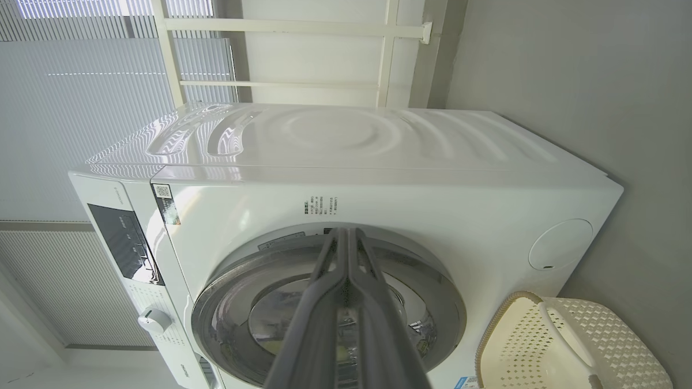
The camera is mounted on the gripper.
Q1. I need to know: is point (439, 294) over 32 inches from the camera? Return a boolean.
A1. False

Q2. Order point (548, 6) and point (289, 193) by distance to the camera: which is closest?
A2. point (289, 193)

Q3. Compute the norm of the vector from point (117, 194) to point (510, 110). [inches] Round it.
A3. 32

